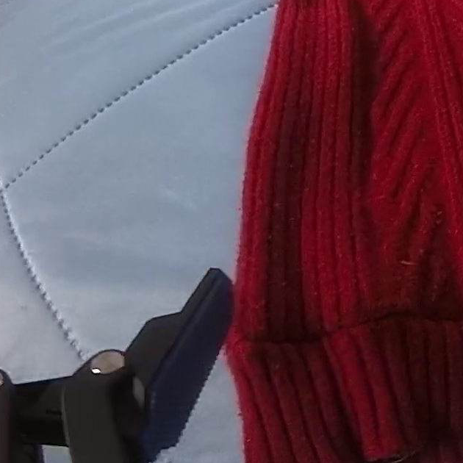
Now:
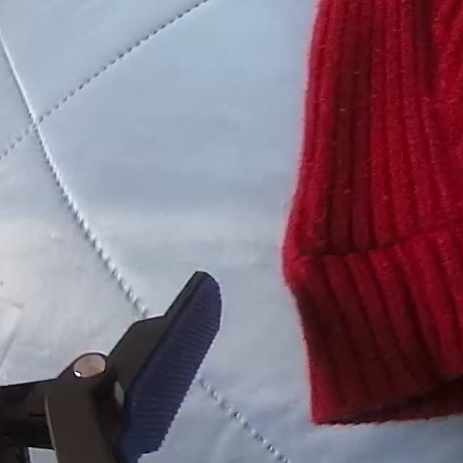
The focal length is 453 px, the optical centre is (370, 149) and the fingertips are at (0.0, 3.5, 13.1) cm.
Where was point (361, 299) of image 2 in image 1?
[294, 386]
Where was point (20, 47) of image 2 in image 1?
out of view
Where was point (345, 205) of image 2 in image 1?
[280, 296]
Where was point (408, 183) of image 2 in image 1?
[335, 280]
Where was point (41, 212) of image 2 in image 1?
[8, 280]
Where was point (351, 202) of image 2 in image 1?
[286, 294]
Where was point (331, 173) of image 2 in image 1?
[267, 266]
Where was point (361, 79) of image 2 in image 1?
[295, 172]
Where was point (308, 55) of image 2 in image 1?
[247, 144]
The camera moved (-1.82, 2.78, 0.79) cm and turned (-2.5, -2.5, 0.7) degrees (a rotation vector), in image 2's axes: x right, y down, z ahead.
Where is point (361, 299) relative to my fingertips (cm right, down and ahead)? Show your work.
Match in image 1: (294, 386)
Lens distortion: too large to triangulate
Estimated depth ≈ 12.2 cm
Right of the camera ≈ -0.2 cm
Down from the camera ≈ 4.2 cm
Offset = (right, down, depth) - fingertips = (-0.2, 4.2, 12.2) - (0.0, 3.5, 13.1) = (-0.2, 0.7, -0.9) cm
Is that point where the fingertips would close? yes
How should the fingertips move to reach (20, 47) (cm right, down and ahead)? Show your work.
Match in image 1: out of view, so can't triangulate
Estimated depth ≈ 21.8 cm
Right of the camera ≈ -22.1 cm
Down from the camera ≈ -6.5 cm
Offset = (right, down, depth) - fingertips = (-22.1, -6.5, 21.8) - (0.0, 3.5, 13.1) = (-22.1, -10.0, 8.7) cm
Is that point where the fingertips would close? no
